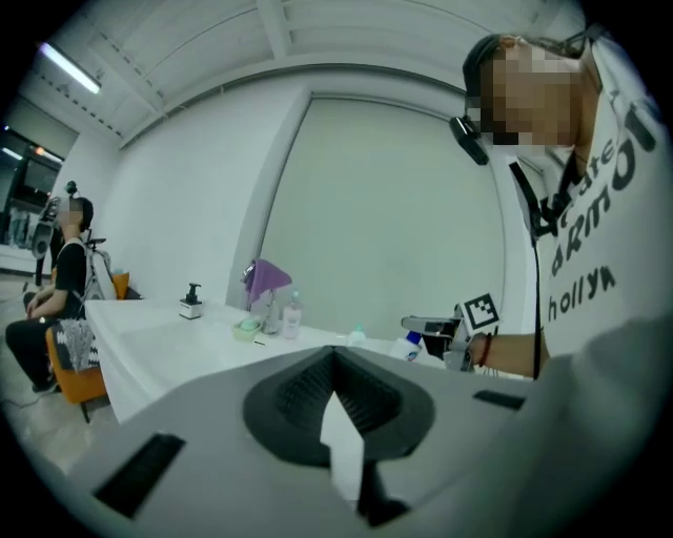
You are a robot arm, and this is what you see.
- Distance of the spot at pixel (x=358, y=131) from the lens?
- The depth is 91.4 centimetres.
- Distance from camera: which is greater, the spot at pixel (x=368, y=166) or the spot at pixel (x=268, y=269)?
- The spot at pixel (x=368, y=166) is deeper.
- What's the range from the camera to the spot at pixel (x=414, y=312)?
- About 76.7 centimetres.
- Estimate the distance that separates the spot at pixel (x=251, y=209) and the spot at pixel (x=358, y=131).
- Straight line: 90.3 centimetres.
